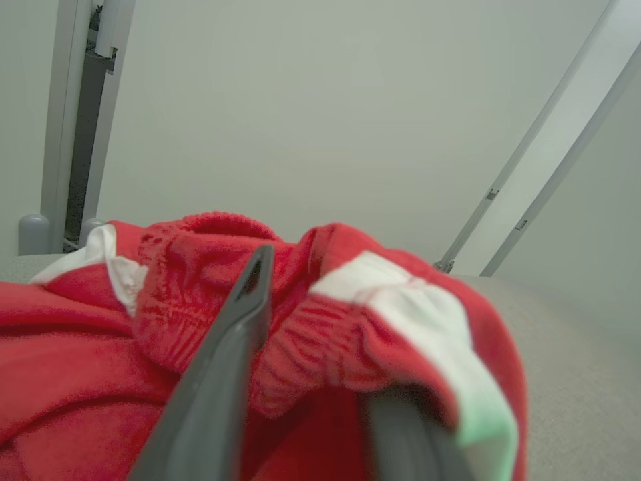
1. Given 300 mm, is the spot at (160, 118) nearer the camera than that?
No
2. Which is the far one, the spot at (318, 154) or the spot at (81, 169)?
spot at (318, 154)
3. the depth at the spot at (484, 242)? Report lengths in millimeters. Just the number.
1014
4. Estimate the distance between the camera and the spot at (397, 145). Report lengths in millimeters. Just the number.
779
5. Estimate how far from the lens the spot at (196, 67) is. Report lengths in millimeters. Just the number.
463
